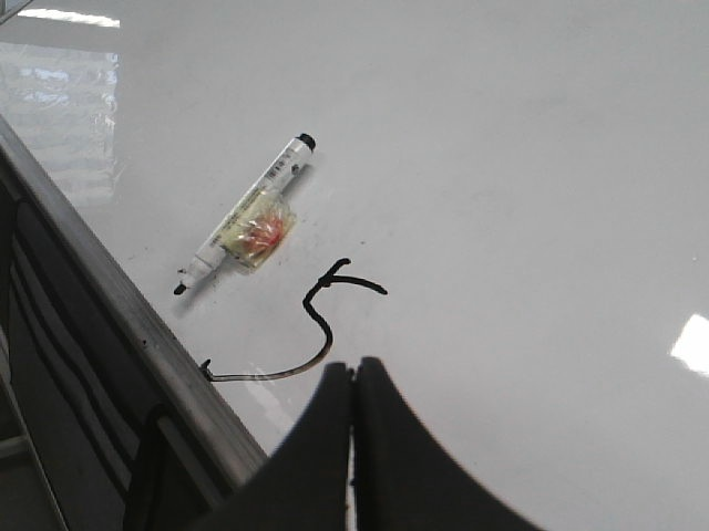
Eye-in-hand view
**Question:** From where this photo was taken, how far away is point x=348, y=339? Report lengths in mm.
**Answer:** About 298 millimetres from the camera.

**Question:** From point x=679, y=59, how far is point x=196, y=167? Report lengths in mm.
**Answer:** About 335 millimetres.

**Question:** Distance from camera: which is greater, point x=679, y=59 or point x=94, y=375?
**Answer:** point x=94, y=375

